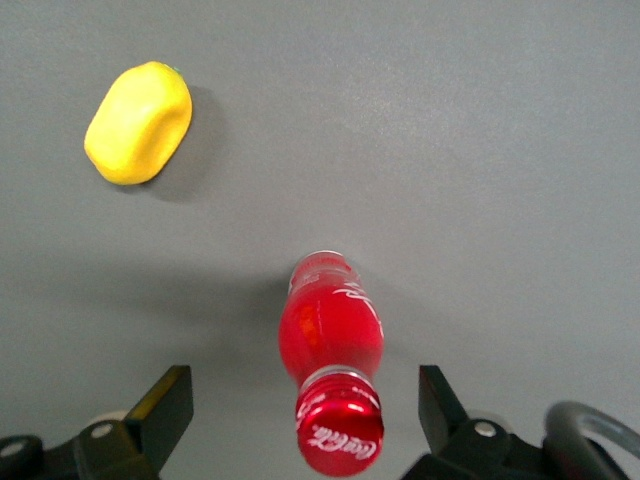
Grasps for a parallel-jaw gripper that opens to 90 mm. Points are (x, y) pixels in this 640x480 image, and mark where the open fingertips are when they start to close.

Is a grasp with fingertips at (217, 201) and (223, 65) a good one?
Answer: No

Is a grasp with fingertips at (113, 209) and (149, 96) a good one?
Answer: No

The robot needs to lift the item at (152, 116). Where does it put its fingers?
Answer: [[98, 93], [192, 159]]

